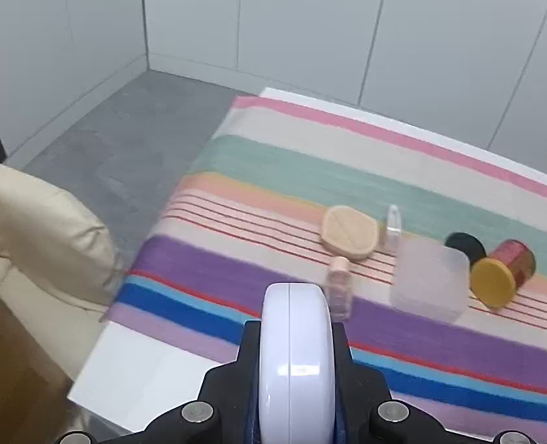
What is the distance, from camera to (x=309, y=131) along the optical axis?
570 millimetres

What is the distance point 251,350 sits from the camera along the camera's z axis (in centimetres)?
9.9

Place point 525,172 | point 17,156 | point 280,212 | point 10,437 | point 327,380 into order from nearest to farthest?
point 327,380 → point 10,437 → point 280,212 → point 525,172 → point 17,156

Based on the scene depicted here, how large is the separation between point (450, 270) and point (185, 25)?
53.45 inches

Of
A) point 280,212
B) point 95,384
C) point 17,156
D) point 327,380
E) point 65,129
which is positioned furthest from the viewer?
point 65,129

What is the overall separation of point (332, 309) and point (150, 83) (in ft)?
4.633

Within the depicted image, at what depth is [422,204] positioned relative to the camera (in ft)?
1.600

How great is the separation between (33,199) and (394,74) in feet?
3.699

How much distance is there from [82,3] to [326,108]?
1020 mm

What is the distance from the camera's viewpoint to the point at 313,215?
46.0 cm

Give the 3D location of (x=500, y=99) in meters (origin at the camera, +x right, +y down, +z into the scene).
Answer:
(0.703, -0.388, 1.067)

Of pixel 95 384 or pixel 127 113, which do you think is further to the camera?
pixel 127 113

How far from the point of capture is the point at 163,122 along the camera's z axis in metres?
1.320

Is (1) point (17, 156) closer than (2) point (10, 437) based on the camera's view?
No

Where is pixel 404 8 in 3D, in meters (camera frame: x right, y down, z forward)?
(0.377, -0.630, 1.017)

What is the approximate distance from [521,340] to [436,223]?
0.584ft

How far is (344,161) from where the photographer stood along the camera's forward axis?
52.9 centimetres

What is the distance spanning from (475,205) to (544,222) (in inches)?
4.76

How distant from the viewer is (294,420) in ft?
0.254

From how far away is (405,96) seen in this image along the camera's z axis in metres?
1.216

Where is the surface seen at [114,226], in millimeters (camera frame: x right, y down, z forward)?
(-427, 10, 1017)

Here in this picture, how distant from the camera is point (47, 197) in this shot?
35.8 cm

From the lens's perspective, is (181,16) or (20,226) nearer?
(20,226)
